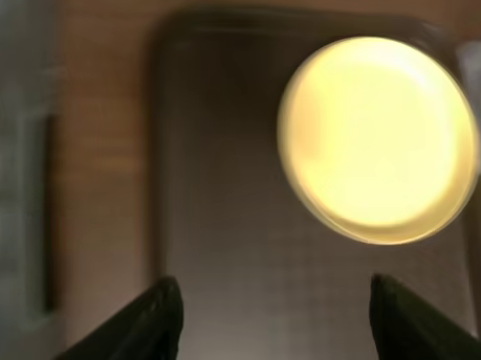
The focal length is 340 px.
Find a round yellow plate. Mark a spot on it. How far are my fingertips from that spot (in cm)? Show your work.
Where the fingertips would meet: at (266, 292), depth ≈ 9.5 cm
Round yellow plate: at (379, 147), depth ≈ 31.2 cm
Ahead = object depth − fingertip depth = 31.2 − 9.5 = 21.7 cm
Right of the fingertips ≈ 10.2 cm
Down from the fingertips ≈ -5.7 cm
Total distance = √(ahead² + right² + down²) = √(21.7² + 10.2² + (-5.7)²) = 24.6 cm
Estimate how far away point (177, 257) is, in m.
0.270
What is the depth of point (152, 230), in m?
0.269
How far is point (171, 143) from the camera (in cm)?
28.0
